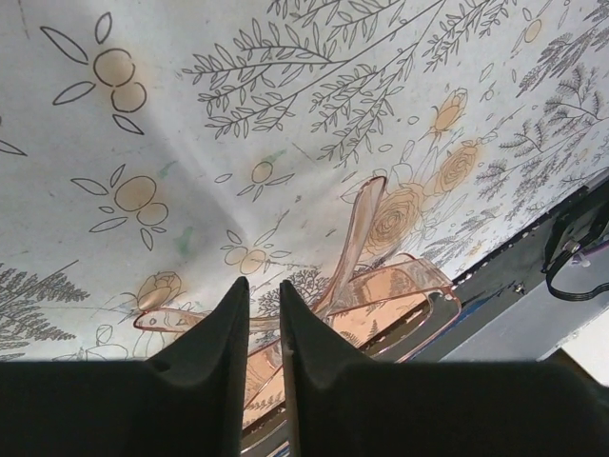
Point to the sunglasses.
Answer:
(388, 295)

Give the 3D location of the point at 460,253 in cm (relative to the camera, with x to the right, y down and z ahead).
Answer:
(10.2, 1.7, 27.8)

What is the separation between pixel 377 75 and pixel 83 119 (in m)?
0.10

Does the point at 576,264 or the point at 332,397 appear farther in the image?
the point at 576,264

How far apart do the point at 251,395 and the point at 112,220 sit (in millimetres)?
157

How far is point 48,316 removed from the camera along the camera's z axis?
0.411 ft

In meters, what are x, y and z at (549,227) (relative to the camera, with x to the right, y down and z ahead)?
(0.193, -0.001, 0.339)

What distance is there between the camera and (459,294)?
0.32 meters

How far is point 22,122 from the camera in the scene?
0.295 ft

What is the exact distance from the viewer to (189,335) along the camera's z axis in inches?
3.53

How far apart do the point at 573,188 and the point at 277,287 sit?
0.26 meters

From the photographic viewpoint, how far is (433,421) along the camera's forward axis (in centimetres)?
3.2

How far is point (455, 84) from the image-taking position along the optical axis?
17.1cm

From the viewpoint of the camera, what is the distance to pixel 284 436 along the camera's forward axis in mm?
292

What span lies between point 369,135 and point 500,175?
0.12m

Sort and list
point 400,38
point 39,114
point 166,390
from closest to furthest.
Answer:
point 166,390, point 39,114, point 400,38

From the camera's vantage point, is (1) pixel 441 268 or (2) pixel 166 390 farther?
(1) pixel 441 268

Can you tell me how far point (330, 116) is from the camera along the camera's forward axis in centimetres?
14.3
